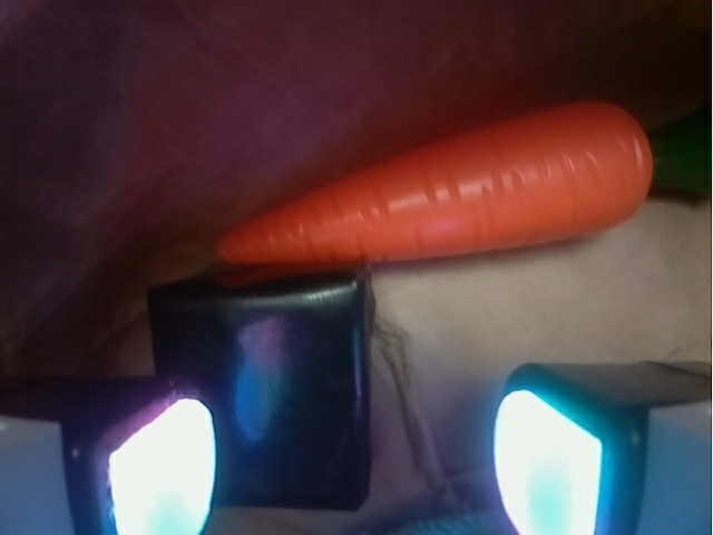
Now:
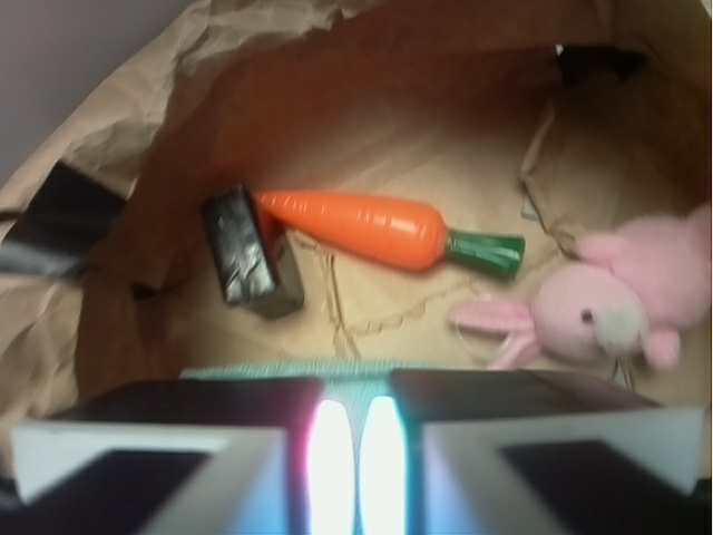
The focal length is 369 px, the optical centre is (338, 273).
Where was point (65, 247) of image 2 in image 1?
moved
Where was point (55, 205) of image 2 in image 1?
moved
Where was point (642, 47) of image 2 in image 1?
out of view
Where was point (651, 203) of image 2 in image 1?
out of view
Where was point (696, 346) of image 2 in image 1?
out of view
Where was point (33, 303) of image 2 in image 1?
out of view
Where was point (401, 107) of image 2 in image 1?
[537, 35]
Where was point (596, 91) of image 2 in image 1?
out of view
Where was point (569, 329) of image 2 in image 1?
out of view
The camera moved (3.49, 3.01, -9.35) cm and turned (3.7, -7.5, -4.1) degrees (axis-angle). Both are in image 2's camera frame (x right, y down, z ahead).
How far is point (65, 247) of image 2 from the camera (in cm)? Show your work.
Same point in image 1: it moved, so can't triangulate
Depth by eye: about 9.5 cm
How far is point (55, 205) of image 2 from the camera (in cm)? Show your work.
Same point in image 1: it moved, so can't triangulate
Depth by eye: about 9.6 cm
